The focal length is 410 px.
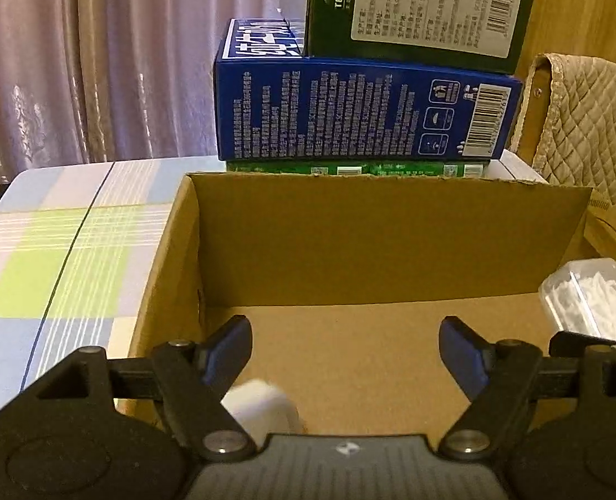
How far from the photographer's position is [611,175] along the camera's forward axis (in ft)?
2.138

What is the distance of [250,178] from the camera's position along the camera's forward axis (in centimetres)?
26.9

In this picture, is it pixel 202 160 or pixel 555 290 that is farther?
pixel 202 160

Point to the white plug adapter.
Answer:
(260,406)

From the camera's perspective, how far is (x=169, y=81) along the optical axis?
47.67 inches

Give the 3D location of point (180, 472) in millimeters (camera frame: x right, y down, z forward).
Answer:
(-20, 34, 55)

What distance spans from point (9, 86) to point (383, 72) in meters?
1.385

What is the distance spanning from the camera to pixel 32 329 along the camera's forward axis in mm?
306

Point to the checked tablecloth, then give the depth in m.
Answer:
(58, 248), 0.389 m

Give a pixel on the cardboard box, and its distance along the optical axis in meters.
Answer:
(391, 226), 0.303 meters

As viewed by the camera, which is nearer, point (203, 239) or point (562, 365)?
point (562, 365)

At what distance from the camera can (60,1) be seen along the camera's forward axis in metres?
0.940

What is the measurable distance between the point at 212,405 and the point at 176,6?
1.312 meters

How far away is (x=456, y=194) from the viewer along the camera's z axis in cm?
28.9

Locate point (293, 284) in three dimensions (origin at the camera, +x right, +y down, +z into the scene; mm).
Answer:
(-12, 28, 336)

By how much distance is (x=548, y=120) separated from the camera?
0.551 m

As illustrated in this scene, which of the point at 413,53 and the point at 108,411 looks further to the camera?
the point at 413,53

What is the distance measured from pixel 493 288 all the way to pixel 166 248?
292 mm

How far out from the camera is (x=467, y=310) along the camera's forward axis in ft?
1.169

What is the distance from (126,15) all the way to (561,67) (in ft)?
3.830
